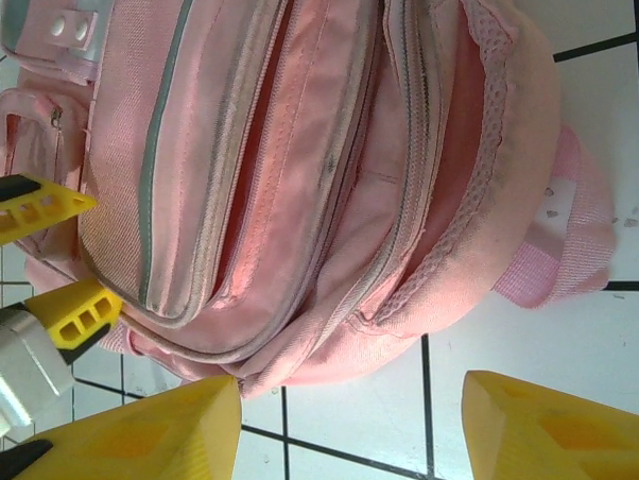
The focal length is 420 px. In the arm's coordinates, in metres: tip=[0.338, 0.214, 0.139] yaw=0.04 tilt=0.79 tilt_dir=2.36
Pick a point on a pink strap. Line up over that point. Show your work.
Pink strap: at (541, 276)
Going straight down, the gripper lands at: (499, 330)
Offset right in the image ≈ 0.021 m
Offset up in the image ≈ 0.024 m
Image right, in the arm's axes = (cos(yaw), sin(yaw)) = (cos(0.04), sin(0.04)) = (0.999, 0.040)
Image up, in the arm's axes = (-sin(yaw), cos(yaw)) = (-0.040, 0.999)
Move = offset right × image right + offset up × image up = 0.021 × (0.999, 0.040) + 0.024 × (-0.040, 0.999) = (0.020, 0.025) m
Target = tip + move = (0.338, 0.214) + (0.020, 0.025) = (0.358, 0.239) m
Length of the move = √(0.020² + 0.025²) = 0.032 m
Lined up to begin with (within 0.02 m)? 0.032 ≥ 0.02, so no
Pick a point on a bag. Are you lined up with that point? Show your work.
Bag: at (322, 163)
Going straight down, the gripper lands at: (499, 330)
Offset right in the image ≈ -0.053 m
Offset up in the image ≈ 0.075 m
Image right, in the arm's axes = (cos(yaw), sin(yaw)) = (cos(0.04), sin(0.04)) = (0.999, 0.040)
Image up, in the arm's axes = (-sin(yaw), cos(yaw)) = (-0.040, 0.999)
Move = offset right × image right + offset up × image up = -0.053 × (0.999, 0.040) + 0.075 × (-0.040, 0.999) = (-0.056, 0.073) m
Target = tip + move = (0.338, 0.214) + (-0.056, 0.073) = (0.282, 0.287) m
Length of the move = √((-0.056)² + 0.073²) = 0.092 m
Lined up (within 0.02 m)? 0.092 ≥ 0.02, so no
